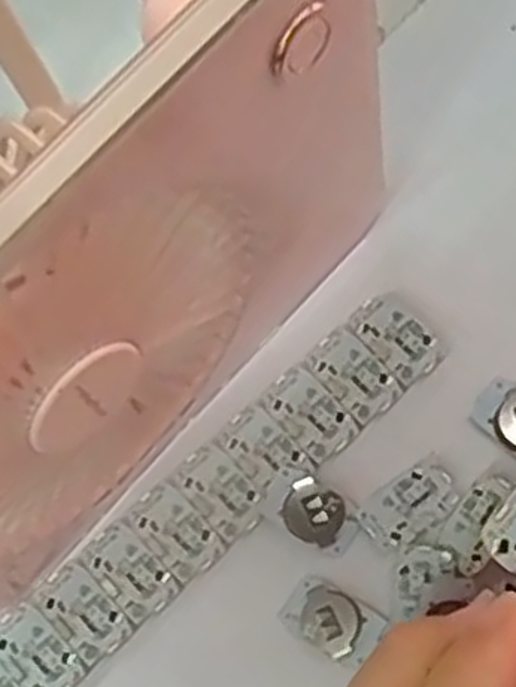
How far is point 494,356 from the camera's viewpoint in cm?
31.1

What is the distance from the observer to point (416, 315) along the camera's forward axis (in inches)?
12.46

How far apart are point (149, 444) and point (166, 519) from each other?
0.076 feet

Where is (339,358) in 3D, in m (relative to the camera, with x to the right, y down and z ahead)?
(0.026, 0.005, 0.312)

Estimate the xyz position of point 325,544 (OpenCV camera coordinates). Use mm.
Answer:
(20, 60, 294)

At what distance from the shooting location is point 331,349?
0.313 m

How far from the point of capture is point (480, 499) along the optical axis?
0.286 metres

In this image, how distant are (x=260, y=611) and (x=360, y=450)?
57mm

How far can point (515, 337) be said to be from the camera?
31.3cm

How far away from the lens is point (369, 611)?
0.287 meters

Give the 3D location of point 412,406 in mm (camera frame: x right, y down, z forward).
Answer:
(48, 19, 305)

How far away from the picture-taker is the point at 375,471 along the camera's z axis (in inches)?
11.78

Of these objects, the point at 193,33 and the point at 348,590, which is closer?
the point at 193,33

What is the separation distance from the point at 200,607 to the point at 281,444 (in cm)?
5.5

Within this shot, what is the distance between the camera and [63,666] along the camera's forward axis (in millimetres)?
292

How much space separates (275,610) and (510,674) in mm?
122

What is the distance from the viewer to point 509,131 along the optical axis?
0.338 m

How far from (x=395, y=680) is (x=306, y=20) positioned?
139 millimetres

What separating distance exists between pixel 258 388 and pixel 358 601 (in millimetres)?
73

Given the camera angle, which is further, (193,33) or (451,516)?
(451,516)
